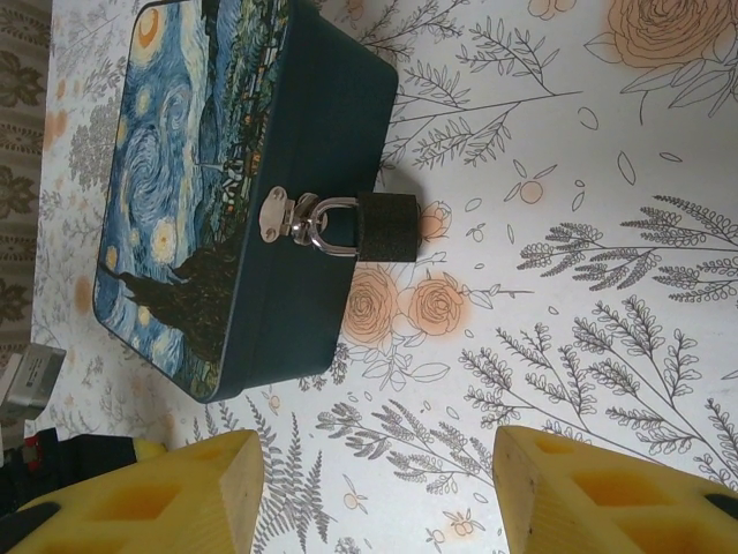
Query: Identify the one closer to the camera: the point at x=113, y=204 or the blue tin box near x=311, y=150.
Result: The blue tin box near x=311, y=150 is the nearer one.
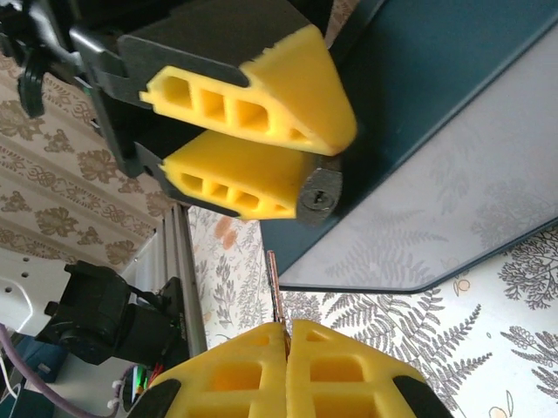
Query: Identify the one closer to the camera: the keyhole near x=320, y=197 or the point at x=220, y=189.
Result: The keyhole near x=320, y=197 is the nearer one.
